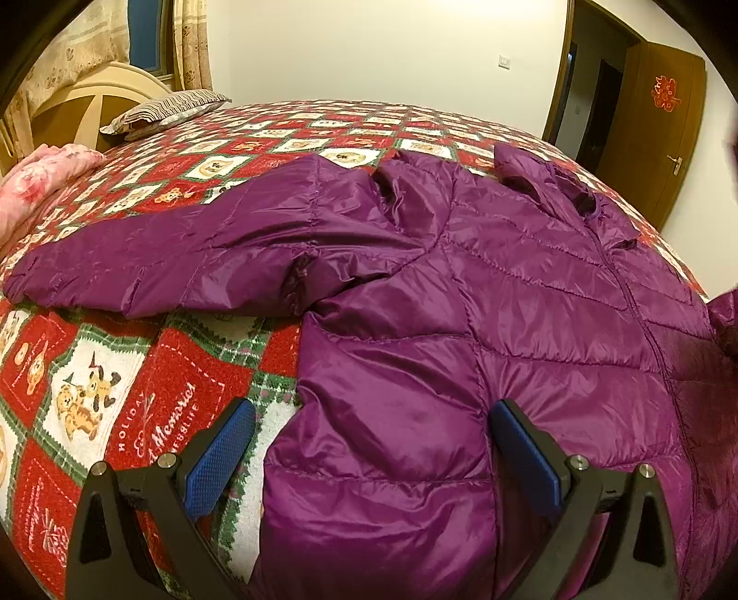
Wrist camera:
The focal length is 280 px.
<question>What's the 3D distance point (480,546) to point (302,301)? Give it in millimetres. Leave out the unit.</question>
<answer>128</answer>
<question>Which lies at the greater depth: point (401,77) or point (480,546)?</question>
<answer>point (401,77)</answer>
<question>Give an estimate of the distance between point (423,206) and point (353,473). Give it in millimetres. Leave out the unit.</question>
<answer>170</answer>
